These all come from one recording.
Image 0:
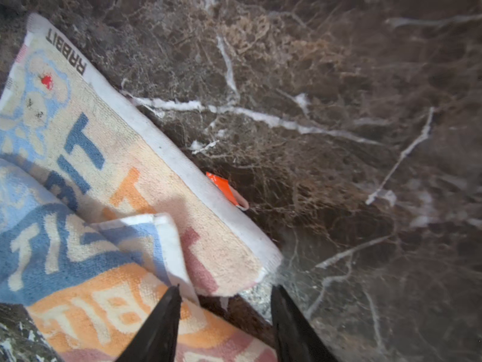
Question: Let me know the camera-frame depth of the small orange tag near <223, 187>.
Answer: approximately 13.1 centimetres

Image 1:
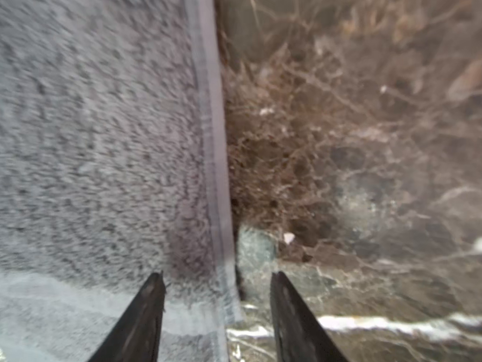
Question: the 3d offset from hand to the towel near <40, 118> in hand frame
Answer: left by 6.4 centimetres, up by 5.6 centimetres and forward by 2.5 centimetres

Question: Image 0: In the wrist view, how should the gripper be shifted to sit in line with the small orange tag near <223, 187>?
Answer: right by 0.1 centimetres and up by 2.5 centimetres

